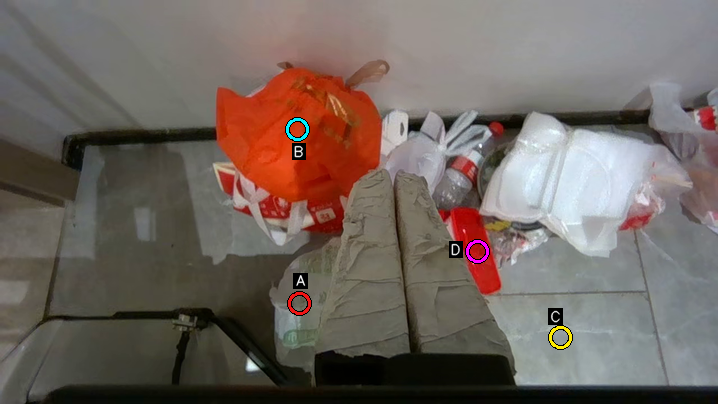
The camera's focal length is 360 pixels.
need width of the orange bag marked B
The orange bag marked B is approximately 239 mm in width.
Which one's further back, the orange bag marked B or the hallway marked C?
Depth comparison of the orange bag marked B and the hallway marked C: the farther is the hallway.
